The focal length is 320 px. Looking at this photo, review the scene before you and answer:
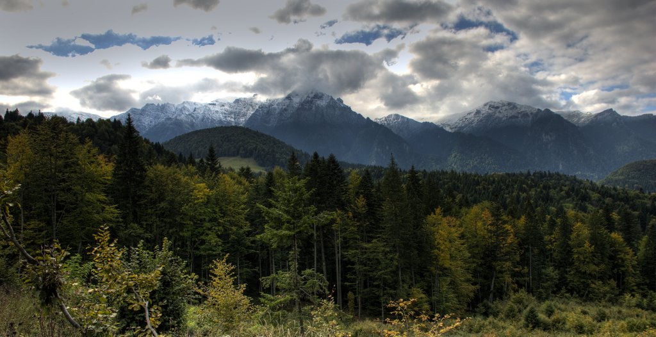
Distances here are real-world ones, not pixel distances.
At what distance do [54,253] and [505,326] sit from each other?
3877 cm

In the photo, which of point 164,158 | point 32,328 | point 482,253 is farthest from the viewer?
point 164,158

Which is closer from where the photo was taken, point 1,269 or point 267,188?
point 1,269

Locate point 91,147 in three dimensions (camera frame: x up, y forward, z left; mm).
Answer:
(2147, 33094, 24340)

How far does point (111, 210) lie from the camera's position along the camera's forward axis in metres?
29.0

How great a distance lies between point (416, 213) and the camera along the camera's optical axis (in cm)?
4109

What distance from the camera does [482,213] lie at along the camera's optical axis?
54344 millimetres

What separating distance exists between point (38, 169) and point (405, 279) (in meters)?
37.2

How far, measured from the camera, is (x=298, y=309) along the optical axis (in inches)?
831

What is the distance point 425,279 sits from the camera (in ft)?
136

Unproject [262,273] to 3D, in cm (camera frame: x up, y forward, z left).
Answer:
(-1671, 5091, 1041)

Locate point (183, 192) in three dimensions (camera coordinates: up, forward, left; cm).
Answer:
(-267, 3566, 1605)

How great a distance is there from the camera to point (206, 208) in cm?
3712

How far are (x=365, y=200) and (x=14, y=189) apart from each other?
3641 centimetres

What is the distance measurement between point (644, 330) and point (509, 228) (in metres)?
21.8

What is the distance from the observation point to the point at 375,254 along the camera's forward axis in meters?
36.2

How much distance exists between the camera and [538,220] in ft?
220

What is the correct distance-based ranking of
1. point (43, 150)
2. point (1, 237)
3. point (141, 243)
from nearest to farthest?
point (1, 237), point (141, 243), point (43, 150)

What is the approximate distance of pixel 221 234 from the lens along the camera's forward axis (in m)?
40.7

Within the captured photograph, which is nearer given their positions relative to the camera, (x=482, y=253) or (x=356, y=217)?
(x=356, y=217)

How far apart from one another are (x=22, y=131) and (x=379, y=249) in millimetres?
37647

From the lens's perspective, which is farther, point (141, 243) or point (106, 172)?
point (106, 172)

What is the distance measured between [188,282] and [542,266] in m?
67.7
